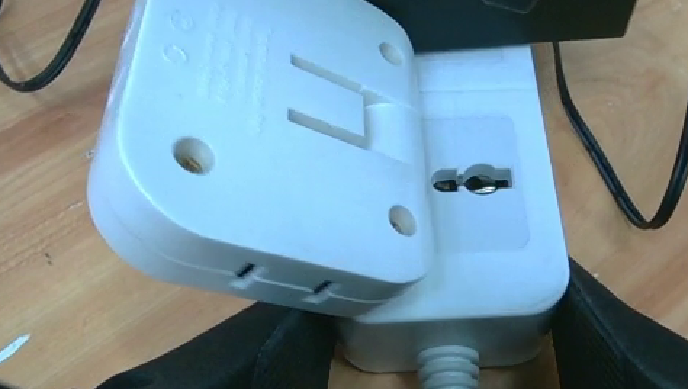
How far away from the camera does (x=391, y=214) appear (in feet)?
0.358

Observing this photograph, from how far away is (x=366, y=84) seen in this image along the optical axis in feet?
0.394

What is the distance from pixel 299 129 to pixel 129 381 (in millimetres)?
45

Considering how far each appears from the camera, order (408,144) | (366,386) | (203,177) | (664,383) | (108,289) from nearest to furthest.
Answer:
1. (664,383)
2. (203,177)
3. (408,144)
4. (366,386)
5. (108,289)

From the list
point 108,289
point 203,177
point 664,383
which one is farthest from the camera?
point 108,289

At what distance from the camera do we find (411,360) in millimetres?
133

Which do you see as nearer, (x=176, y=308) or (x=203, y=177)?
(x=203, y=177)

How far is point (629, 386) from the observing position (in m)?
0.084

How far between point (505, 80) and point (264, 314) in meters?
0.075

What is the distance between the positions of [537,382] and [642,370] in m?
0.063

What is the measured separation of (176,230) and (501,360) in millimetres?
78

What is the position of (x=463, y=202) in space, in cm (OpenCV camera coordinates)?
(2.5, 0.2, 12.6)

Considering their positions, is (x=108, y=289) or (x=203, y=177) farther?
(x=108, y=289)

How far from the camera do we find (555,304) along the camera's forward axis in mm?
114

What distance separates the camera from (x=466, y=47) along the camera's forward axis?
143 mm

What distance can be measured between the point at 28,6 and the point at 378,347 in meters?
0.164

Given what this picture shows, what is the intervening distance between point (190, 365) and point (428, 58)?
89 mm

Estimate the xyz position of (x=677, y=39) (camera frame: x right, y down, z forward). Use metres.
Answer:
(0.107, -0.050, 0.186)

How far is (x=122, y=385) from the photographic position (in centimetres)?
8.1

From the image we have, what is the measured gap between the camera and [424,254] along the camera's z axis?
10.7cm

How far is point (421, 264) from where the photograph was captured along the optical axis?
0.345 ft

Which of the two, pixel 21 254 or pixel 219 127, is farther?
pixel 21 254

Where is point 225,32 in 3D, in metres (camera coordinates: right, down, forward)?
(-0.019, -0.027, 0.108)
